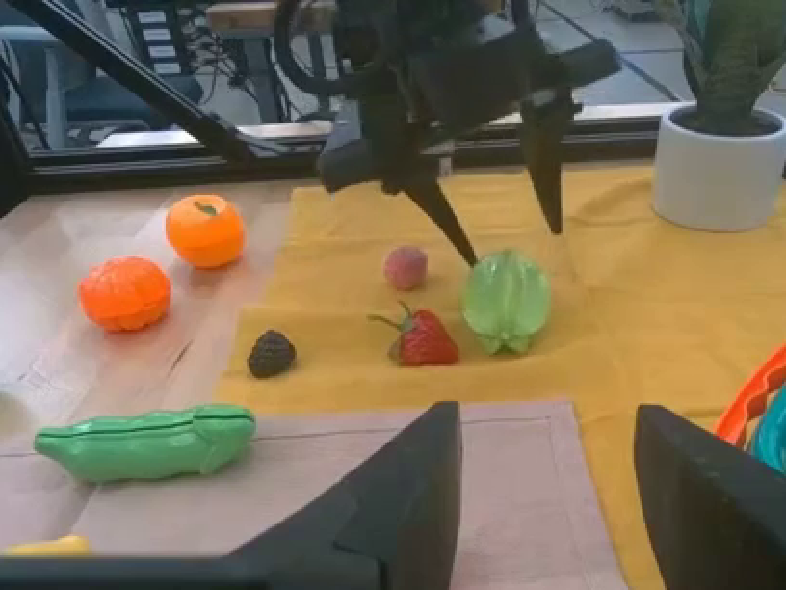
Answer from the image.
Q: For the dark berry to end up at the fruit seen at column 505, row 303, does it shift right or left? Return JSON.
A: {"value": "right"}
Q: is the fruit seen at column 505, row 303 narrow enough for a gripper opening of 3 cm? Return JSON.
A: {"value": false}
